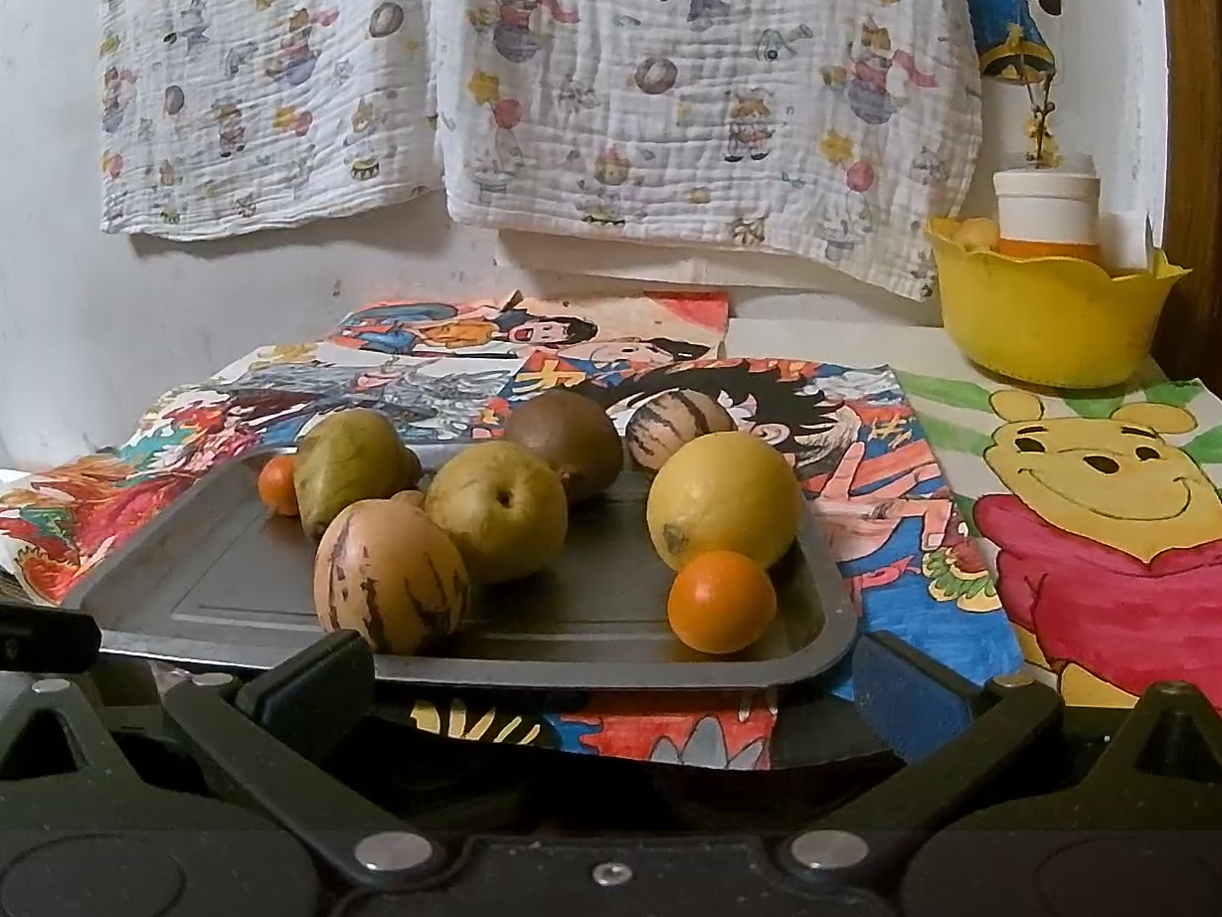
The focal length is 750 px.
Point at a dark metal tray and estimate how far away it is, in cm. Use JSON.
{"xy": [209, 582], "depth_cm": 28.2}
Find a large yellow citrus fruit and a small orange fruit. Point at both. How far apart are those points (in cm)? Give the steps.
Large yellow citrus fruit: pixel (723, 492), depth ≈ 26.1 cm
Small orange fruit: pixel (723, 596), depth ≈ 23.2 cm
Offset in the image plane ≈ 3.2 cm
Depth offset = 26.1 - 23.2 = 2.9 cm
Total distance = √(offset in the image plane² + depth offset²) = √(3.2² + 2.9²) = 4.3 cm
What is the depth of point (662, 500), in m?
0.27
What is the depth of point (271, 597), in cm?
27.6
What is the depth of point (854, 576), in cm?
27.4
